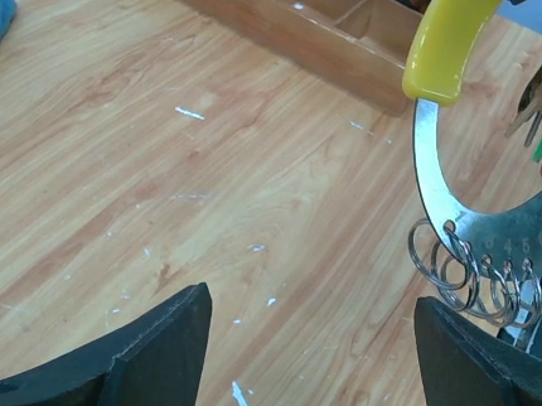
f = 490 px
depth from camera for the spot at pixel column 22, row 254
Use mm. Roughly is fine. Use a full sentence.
Along the camera's viewing axis, the spot at pixel column 22, row 254 is 329mm out.
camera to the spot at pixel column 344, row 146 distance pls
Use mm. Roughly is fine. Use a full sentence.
In camera coordinates, the spot at pixel column 344, row 146 has a depth of 419mm.
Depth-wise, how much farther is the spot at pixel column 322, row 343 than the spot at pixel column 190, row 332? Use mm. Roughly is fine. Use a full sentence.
The additional distance from the camera to the spot at pixel column 322, row 343, beyond the spot at pixel column 190, row 332, is 176mm.
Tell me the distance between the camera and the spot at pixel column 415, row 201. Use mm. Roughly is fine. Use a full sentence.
The spot at pixel column 415, row 201 has a depth from the camera of 387mm.
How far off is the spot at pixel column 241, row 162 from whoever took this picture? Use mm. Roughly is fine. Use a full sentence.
The distance between the lens and the spot at pixel column 241, row 162 is 397mm.
